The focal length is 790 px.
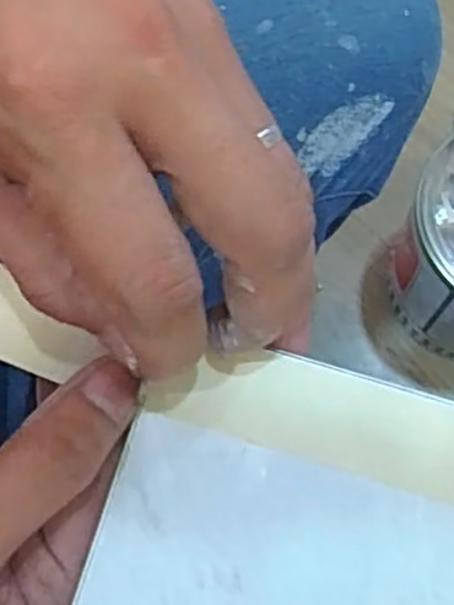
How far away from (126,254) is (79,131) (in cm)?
2.7

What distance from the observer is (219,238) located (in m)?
0.18

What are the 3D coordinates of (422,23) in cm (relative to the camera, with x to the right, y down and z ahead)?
(9.5, -13.6, 36.9)

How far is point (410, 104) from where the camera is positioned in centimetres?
37.8

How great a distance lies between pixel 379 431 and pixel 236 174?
0.09 metres

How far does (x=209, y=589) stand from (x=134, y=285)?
0.288ft

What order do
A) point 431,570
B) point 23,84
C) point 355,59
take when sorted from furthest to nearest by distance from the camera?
point 355,59, point 431,570, point 23,84

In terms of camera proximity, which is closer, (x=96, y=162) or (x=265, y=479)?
(x=96, y=162)

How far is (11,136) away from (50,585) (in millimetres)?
125

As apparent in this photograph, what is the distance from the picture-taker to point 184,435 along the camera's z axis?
0.718ft

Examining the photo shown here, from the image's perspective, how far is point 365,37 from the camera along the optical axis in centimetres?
35.3

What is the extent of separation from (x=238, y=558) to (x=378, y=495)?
0.04 meters

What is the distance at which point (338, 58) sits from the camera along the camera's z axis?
1.159 feet

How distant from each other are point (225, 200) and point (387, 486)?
0.09 m

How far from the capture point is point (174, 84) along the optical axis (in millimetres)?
163

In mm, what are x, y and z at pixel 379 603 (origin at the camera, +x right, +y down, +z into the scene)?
(39, 75, 205)

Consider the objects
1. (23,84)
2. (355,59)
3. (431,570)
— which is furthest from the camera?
(355,59)

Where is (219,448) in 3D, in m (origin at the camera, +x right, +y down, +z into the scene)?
(-0.002, 0.039, 0.217)

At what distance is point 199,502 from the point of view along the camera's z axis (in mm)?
214

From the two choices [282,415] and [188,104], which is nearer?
[188,104]

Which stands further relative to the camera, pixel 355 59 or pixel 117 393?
pixel 355 59

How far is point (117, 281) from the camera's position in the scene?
167mm

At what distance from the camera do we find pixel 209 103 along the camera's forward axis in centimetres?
16.7
